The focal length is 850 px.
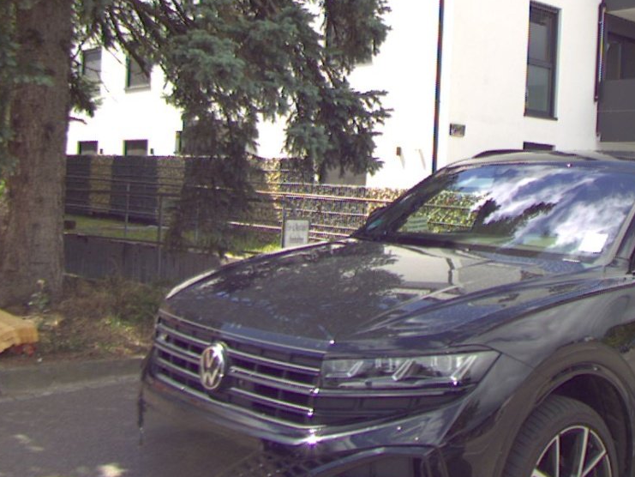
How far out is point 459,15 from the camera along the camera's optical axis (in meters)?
15.5

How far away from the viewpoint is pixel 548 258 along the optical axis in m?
3.42

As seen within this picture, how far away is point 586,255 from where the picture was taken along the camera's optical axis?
3564mm

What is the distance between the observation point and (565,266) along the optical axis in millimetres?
3356

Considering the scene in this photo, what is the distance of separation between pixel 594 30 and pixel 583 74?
1.01 metres

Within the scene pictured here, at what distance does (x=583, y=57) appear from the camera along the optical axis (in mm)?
18169

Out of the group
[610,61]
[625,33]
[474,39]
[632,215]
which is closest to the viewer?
[632,215]

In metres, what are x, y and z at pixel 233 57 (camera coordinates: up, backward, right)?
(1.22, -5.92, -0.58)

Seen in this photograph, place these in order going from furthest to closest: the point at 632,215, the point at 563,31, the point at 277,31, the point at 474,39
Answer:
1. the point at 563,31
2. the point at 474,39
3. the point at 277,31
4. the point at 632,215

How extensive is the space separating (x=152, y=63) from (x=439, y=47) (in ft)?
34.8

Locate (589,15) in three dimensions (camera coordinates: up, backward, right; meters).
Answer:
(4.68, -18.19, 5.94)

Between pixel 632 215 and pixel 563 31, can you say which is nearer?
pixel 632 215

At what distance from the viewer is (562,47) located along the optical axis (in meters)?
17.7

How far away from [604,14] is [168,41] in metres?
15.0

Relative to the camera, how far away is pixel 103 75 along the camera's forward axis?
8.34m

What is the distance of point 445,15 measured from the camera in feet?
50.6

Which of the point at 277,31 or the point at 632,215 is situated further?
the point at 277,31

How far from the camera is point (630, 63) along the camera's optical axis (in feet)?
64.4

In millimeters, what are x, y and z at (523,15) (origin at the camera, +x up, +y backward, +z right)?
(4272, -16713, 4134)

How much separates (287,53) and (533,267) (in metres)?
3.72

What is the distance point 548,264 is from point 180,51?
3408mm

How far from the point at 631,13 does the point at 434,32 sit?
625 centimetres
